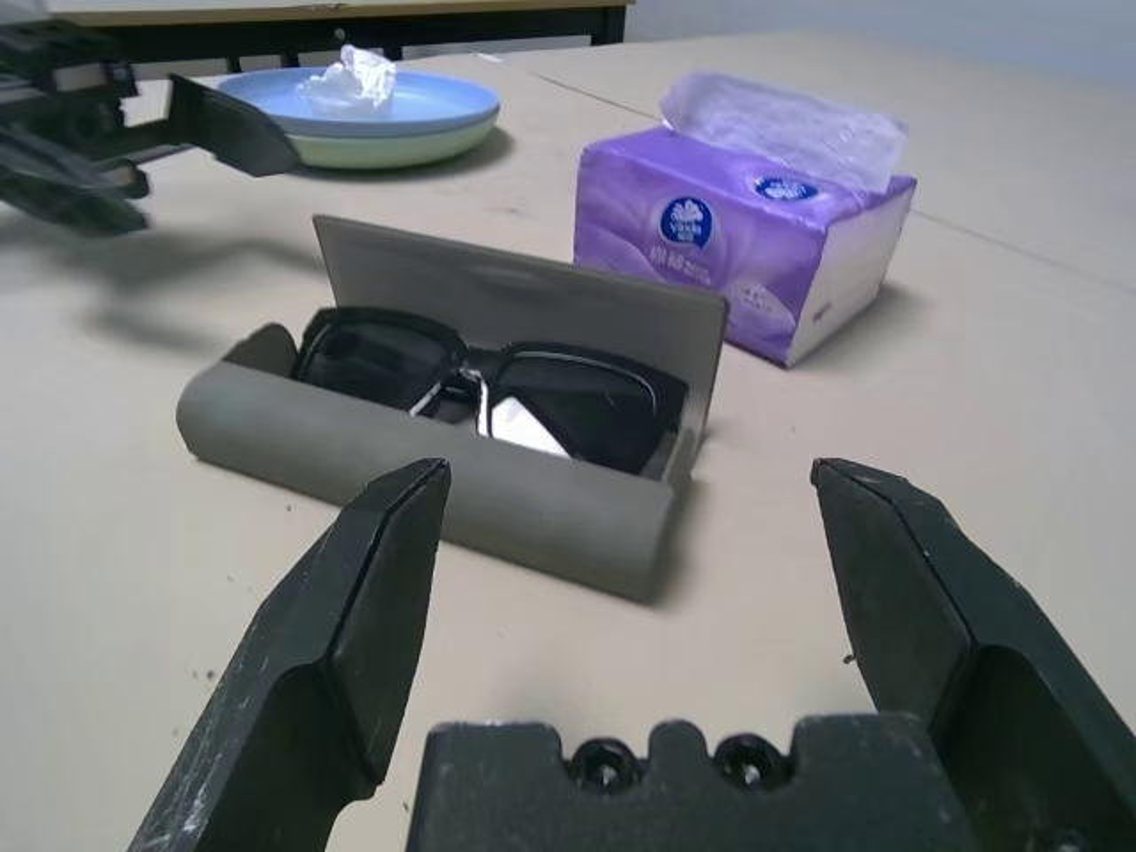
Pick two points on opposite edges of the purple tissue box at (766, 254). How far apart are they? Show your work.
True size ≈ 14.7 cm
Edge pixels: (577, 217), (883, 278)
Size in pixels = √((883 - 577)² + (278 - 217)²) = 312 px
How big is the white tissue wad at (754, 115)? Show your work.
True size ≈ 10.4 cm
Edge pixels: (671, 89), (897, 161)
Size in pixels = √((897 - 671)² + (161 - 89)²) = 237 px
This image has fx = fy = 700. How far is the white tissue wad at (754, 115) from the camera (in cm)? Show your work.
Distance from the camera = focal length × true size / size in pixels = 700 × 10.4 / 237 = 30.7 cm
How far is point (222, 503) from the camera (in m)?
0.212
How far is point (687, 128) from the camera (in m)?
0.323
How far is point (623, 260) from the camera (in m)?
0.324
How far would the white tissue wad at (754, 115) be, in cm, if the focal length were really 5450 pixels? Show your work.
Distance from the camera = focal length × true size / size in pixels = 5450 × 10.4 / 237 = 239.2 cm
